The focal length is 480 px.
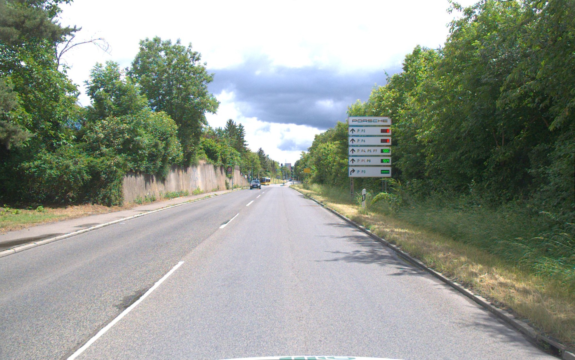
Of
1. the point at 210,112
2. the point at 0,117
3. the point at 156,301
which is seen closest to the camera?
the point at 156,301

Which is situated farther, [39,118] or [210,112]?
[210,112]

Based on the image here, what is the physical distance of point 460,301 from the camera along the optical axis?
6.15m

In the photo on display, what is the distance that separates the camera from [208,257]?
31.0 feet

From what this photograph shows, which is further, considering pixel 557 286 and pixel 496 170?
pixel 496 170

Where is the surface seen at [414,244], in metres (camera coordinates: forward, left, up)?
(10.08, -2.54, -1.35)

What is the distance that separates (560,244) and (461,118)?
8449 millimetres

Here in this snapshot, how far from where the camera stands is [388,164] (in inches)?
1107

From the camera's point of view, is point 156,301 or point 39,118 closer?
point 156,301

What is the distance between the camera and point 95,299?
21.1 ft

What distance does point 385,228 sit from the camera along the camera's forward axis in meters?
13.5

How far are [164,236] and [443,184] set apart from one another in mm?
13322

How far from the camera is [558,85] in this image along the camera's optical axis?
1052 cm

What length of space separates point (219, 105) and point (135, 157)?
57.5ft

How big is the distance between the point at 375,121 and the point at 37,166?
57.9ft

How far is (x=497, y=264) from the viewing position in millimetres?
8449

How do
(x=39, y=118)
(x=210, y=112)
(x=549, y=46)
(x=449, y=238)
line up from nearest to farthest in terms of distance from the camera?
(x=549, y=46), (x=449, y=238), (x=39, y=118), (x=210, y=112)

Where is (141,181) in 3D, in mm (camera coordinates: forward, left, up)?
(29402, 9146, -245)

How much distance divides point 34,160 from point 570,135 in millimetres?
21147

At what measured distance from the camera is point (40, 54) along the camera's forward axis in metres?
21.0

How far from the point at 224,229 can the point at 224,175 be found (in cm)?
6011

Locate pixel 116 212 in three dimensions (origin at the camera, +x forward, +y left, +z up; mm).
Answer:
(22870, 8300, -1602)

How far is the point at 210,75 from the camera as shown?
42.7 m
